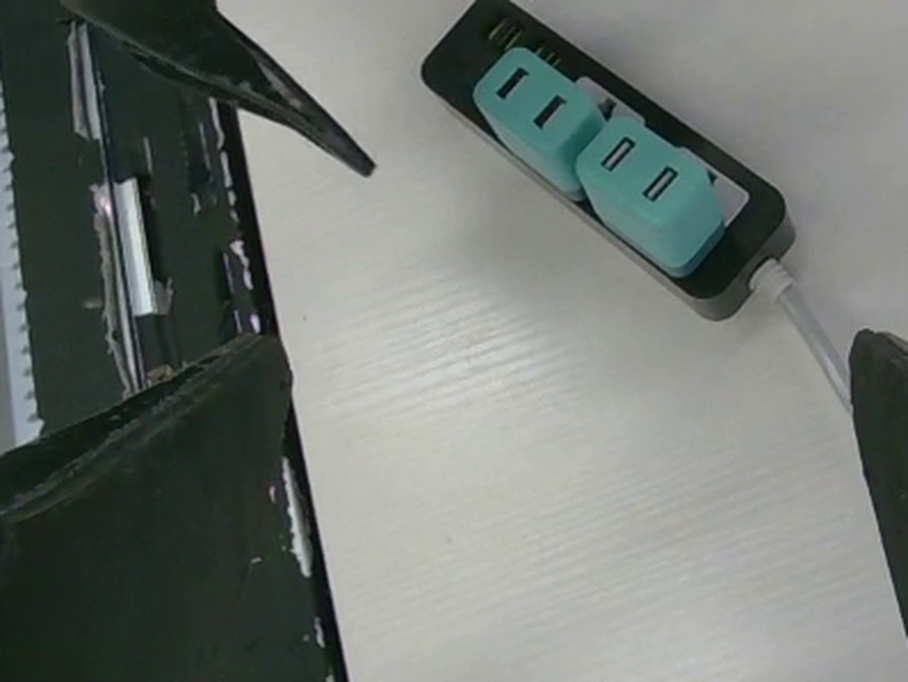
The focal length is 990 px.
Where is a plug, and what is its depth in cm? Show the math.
Position in the image: (646, 181)
Edge pixels: (591, 144), (716, 244)
Size in the image = √((716 − 591)² + (244 − 144)²) = 160 px
Actual size ≈ 5.3 cm
Distance from the camera = focal length × actual size ÷ size in the image = 990 × 5.3 ÷ 160 = 32.8 cm
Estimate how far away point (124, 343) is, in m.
0.432
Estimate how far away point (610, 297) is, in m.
0.380
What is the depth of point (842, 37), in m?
0.385
